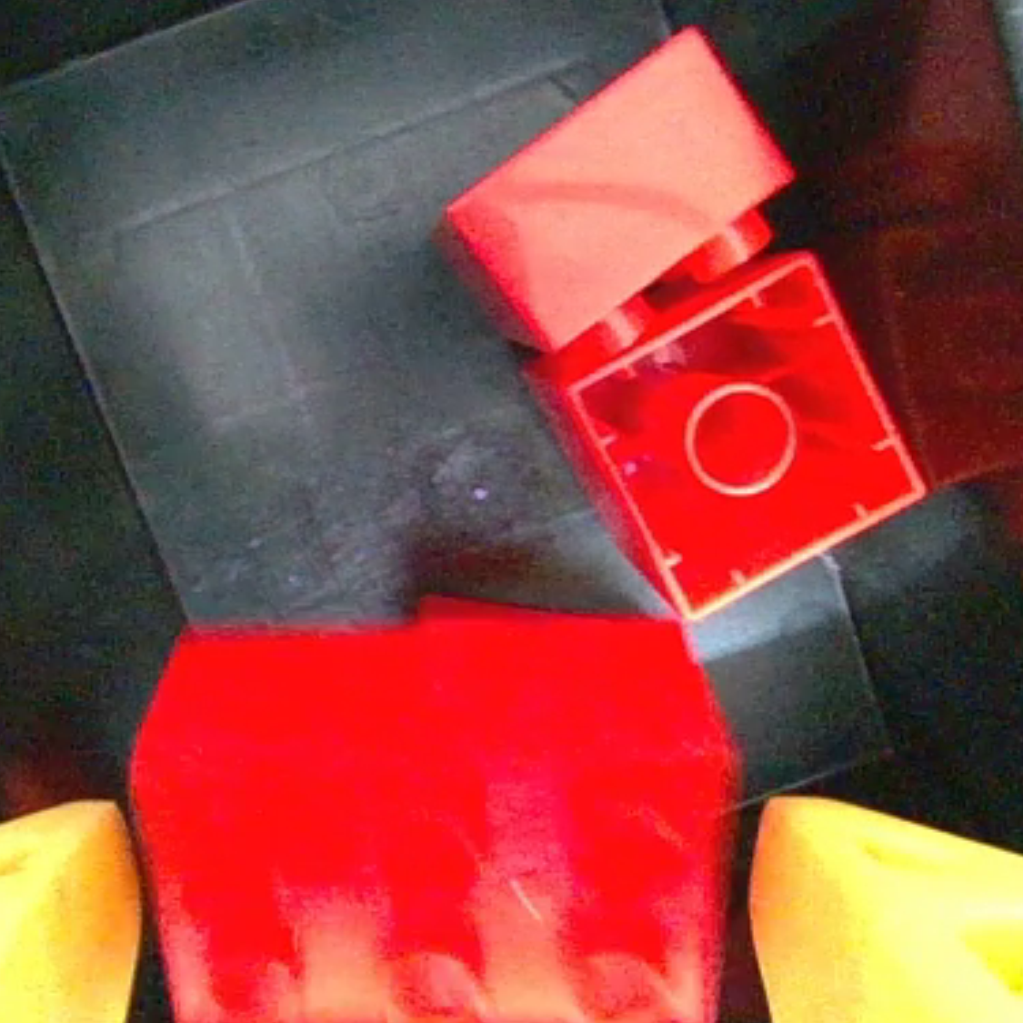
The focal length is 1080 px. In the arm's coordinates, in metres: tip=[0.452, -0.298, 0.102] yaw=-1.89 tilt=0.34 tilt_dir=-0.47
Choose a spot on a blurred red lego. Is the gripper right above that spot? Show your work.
Blurred red lego: at (435, 830)
Going straight down, the gripper lands at: (439, 858)
Gap right in the image ≈ -0.001 m
Gap up in the image ≈ 0.008 m
Image right, in the arm's axes = (cos(yaw), sin(yaw)) = (cos(-1.89), sin(-1.89)) = (-0.314, -0.949)
Image up, in the arm's axes = (-sin(yaw), cos(yaw)) = (0.949, -0.314)
Move = gap right * image right + gap up * image up = -0.001 * (-0.314, -0.949) + 0.008 * (0.949, -0.314) = (0.008, -0.002) m
Target = tip + move = (0.452, -0.298) + (0.008, -0.002) = (0.460, -0.300) m
Length of the move = sqrt(0.008^2 + (-0.002)^2) = 0.008 m
Lined up (within 0.02 m)? 0.008 < 0.02, so yes
